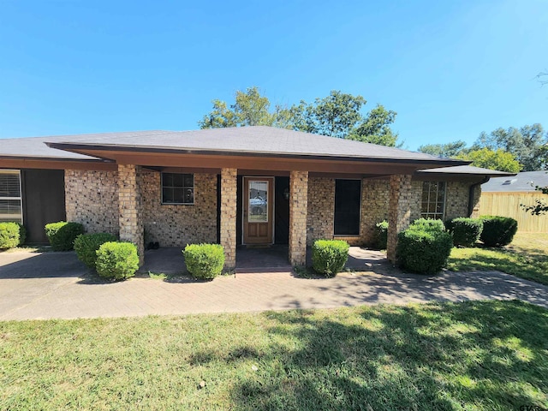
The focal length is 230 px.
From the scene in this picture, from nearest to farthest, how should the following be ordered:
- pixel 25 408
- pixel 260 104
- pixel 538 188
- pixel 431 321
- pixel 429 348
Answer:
pixel 25 408, pixel 429 348, pixel 431 321, pixel 538 188, pixel 260 104

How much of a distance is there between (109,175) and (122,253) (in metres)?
4.26

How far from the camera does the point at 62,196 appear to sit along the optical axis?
7.86m

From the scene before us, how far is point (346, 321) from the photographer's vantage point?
3.51 metres

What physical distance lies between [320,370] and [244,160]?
4.20m

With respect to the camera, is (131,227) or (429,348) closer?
(429,348)

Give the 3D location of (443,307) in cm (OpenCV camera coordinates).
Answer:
(293, 177, 404)

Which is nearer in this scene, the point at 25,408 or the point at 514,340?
the point at 25,408

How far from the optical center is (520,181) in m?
19.4

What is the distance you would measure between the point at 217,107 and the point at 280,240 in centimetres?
1939

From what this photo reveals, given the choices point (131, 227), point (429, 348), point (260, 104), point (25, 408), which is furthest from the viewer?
point (260, 104)

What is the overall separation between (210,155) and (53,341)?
370cm

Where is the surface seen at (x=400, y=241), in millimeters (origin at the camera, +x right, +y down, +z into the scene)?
(3338, 962, 6176)

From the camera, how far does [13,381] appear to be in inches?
88.4

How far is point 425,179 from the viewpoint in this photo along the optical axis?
29.7ft

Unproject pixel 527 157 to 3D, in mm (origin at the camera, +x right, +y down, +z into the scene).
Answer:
(39828, -7480, 36781)

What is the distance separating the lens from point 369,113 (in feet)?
81.2

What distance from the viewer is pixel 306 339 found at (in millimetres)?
3020

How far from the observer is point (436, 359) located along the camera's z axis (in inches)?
107

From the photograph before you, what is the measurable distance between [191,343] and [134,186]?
13.0ft

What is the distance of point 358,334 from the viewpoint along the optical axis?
10.4 feet

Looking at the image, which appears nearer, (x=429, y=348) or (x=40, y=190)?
(x=429, y=348)

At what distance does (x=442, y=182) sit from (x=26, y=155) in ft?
47.2
